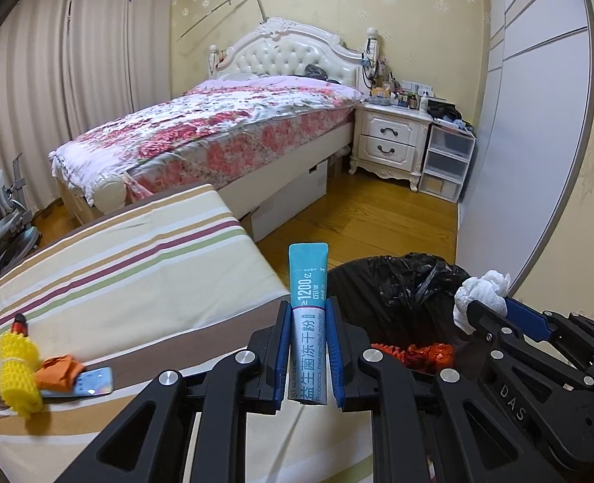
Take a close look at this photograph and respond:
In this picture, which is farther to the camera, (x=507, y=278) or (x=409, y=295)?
(x=409, y=295)

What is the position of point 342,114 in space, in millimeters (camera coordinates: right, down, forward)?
(270, -783, 1398)

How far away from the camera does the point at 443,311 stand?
0.30 metres

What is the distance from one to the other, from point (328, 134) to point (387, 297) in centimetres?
125.5

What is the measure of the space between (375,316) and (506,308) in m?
0.20

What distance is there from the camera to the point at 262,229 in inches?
48.10

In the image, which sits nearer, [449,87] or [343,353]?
[343,353]

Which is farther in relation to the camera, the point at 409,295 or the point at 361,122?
the point at 361,122

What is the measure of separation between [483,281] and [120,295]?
309 millimetres

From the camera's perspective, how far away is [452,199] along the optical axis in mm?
1543

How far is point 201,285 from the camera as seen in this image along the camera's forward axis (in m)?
0.21

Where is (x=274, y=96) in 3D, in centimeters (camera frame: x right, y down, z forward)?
(-13.0, -79.3, 122.0)

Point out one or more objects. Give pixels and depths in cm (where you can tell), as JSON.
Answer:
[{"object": "flat blue packet", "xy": [93, 387]}, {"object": "orange scrap", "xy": [60, 375]}, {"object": "striped table", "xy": [140, 274], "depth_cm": 21.9}, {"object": "yellow spiky roll", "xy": [17, 373]}, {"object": "tissue", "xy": [483, 295], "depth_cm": 13.3}, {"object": "bin", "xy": [391, 282], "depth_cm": 32.4}]

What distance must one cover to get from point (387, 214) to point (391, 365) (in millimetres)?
1460

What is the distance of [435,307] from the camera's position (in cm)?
30.4

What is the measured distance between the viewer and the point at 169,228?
0.909 ft

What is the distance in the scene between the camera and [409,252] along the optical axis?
117.1cm

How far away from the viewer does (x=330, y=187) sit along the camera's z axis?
5.478 ft
